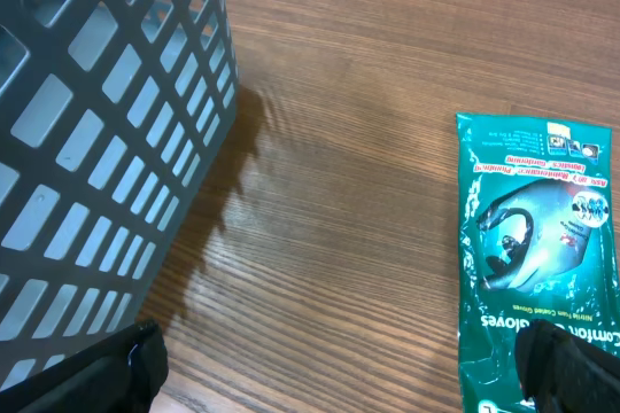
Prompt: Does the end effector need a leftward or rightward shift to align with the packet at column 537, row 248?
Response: Right, that's it.

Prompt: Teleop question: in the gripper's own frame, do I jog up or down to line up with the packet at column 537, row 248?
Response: It's down.

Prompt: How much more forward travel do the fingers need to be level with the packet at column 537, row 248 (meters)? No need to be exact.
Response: Close to 0.18 m.

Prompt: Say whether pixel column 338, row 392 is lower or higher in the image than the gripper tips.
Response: Pixel column 338, row 392 is lower in the image.

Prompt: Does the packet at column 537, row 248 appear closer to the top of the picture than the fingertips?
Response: Yes.

